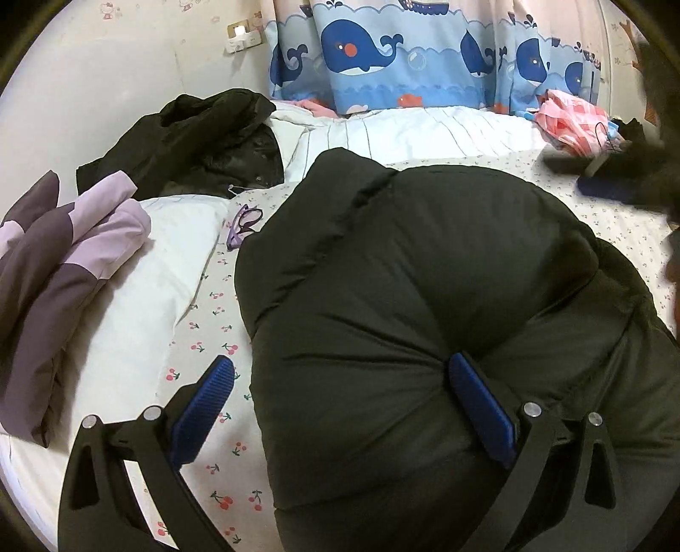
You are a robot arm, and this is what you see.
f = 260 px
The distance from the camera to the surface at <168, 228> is 0.329 m.
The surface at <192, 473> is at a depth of 0.143 m.
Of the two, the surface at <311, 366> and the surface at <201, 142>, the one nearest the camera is the surface at <311, 366>.
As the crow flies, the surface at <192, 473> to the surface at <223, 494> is 0.032 m.
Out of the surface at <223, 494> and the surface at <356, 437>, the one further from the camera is the surface at <223, 494>.
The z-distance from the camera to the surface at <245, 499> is 0.136 m.
